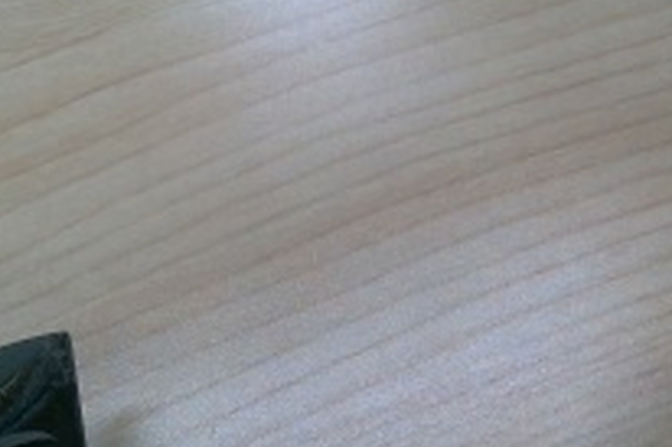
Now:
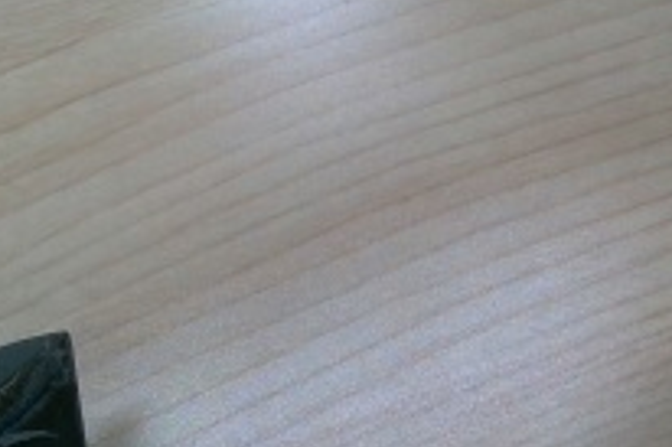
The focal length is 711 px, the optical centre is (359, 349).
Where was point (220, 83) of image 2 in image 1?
[243, 74]
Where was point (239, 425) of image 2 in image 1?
[259, 413]
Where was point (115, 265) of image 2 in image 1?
[138, 253]
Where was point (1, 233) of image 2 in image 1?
[25, 219]
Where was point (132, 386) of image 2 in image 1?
[153, 372]
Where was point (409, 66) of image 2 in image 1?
[431, 61]
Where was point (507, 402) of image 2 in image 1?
[526, 396]
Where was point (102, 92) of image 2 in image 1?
[126, 82]
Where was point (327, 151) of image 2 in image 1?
[349, 144]
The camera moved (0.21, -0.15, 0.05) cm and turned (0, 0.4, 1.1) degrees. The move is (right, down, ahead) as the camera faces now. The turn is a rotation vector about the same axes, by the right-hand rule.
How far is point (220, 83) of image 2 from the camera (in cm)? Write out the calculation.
Same point in image 1: (243, 74)
Lens distortion: small
Without the rotation = (243, 74) rotated by (0, -0.4, -1.1) degrees = (233, 76)
Disparity in x = 233 - 220 = 13 px
Pixels from centre = 233 - 359 = -126 px
Depth = (focal length * move right - pixels from centre * move ahead) / disparity = (711 * 0.21 - (-126) * 0.05) / 13 = (149.31 - (-6.3)) / 13 = 155.61 / 13 = 12.0 cm
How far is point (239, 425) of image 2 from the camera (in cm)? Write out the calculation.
Same point in image 1: (259, 413)
Lens distortion: small
Without the rotation = (259, 413) rotated by (0, -0.4, -1.1) degrees = (255, 415)
Disparity in x = 255 - 239 = 16 px
Pixels from centre = 255 - 359 = -104 px
Depth = (focal length * move right - pixels from centre * move ahead) / disparity = (711 * 0.21 - (-104) * 0.05) / 16 = (149.31 - (-5.2)) / 16 = 154.51 / 16 = 9.7 cm
